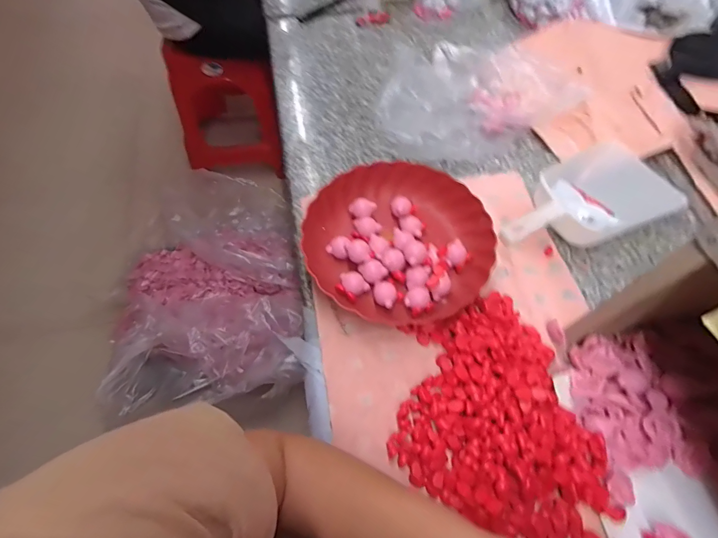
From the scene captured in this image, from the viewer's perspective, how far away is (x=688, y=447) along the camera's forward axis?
1.269ft

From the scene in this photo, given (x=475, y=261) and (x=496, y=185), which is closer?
(x=475, y=261)

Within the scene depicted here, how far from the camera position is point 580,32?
0.743m

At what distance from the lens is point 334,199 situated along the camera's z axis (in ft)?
1.763

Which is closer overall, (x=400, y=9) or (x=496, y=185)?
(x=496, y=185)

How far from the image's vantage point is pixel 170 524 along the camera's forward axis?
18.6 centimetres

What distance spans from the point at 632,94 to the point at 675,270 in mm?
547

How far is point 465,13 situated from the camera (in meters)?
0.810

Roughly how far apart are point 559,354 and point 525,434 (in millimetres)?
115

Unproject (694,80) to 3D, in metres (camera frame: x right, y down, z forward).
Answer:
(0.614, -0.345, 0.697)

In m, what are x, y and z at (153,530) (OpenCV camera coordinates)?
(-0.096, 0.123, 0.179)

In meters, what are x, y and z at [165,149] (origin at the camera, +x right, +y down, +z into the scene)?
(-0.971, -0.601, 1.915)

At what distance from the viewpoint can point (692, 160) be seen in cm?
60.8

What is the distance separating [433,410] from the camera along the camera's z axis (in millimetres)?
410

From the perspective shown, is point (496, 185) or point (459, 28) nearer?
point (496, 185)

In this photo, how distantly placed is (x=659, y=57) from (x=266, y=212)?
1.009m

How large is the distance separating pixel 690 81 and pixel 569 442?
72.4 cm

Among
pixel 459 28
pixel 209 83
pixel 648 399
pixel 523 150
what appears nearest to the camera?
pixel 648 399

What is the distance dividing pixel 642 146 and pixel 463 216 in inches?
13.58

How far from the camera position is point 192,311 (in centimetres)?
104.5

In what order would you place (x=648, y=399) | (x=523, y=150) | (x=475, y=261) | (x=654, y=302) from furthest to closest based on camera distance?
(x=523, y=150) → (x=475, y=261) → (x=648, y=399) → (x=654, y=302)

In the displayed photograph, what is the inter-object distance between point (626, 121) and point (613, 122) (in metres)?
0.028

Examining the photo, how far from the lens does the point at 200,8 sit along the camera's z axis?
1.052 metres
